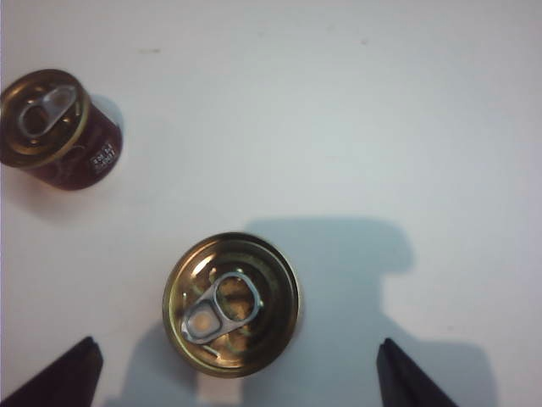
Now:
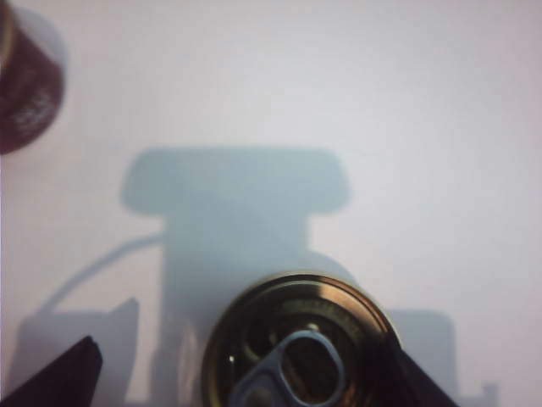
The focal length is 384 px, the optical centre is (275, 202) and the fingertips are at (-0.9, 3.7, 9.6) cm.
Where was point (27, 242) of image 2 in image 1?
[100, 243]
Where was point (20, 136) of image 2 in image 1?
[95, 174]
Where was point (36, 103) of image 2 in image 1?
[105, 150]
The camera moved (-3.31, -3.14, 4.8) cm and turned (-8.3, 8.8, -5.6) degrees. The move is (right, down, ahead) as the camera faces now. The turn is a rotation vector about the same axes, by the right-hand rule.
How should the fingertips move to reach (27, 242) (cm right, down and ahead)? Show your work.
In image 1: (100, 243)
Lens distortion: small
Without the rotation = (100, 243) rotated by (8.3, -8.8, 5.6) degrees = (22, 167)
Shift in y = 167 - 242 = -75 px
Pixels from centre = 167 - 202 = -35 px
Depth = (focal length * move down - pixels from centre * move ahead) / shift = (384 * (-3.14) - (-35) * 4.8) / (-75) = (-1205.76 - (-168)) / (-75) = -1037.76 / (-75) = 13.8 cm
Right of the camera = (x - centre x) * depth / focal length = (27 - 275) * 13.8 / 384 = -8.9 cm
Down from the camera = (y - centre y) * depth / focal length = (242 - 202) * 13.8 / 384 = 1.4 cm
Offset = (right, down, depth) - fingertips = (-8.9, 1.4, 13.8) - (-0.9, 3.7, 9.6) = (-8.0, -2.3, 4.2) cm
Would the fingertips close on that exact spot? no
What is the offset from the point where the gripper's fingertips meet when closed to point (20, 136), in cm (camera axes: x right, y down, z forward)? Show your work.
In image 1: (95, 174)
Lens distortion: small
Without the rotation = (95, 174) rotated by (8.3, -8.8, 5.6) degrees = (18, 89)
Shift in y = 89 - 136 = -47 px
Pixels from centre = 89 - 202 = -113 px
Depth = (focal length * move down - pixels from centre * move ahead) / shift = (384 * (-3.14) - (-113) * 4.8) / (-47) = (-1205.76 - (-542.4)) / (-47) = -663.36 / (-47) = 14.1 cm
Right of the camera = (x - centre x) * depth / focal length = (20 - 275) * 14.1 / 384 = -9.4 cm
Down from the camera = (y - centre y) * depth / focal length = (136 - 202) * 14.1 / 384 = -2.4 cm
Offset = (right, down, depth) - fingertips = (-9.4, -2.4, 14.1) - (-0.9, 3.7, 9.6) = (-8.5, -6.1, 4.5) cm
Would the fingertips close on that exact spot? no
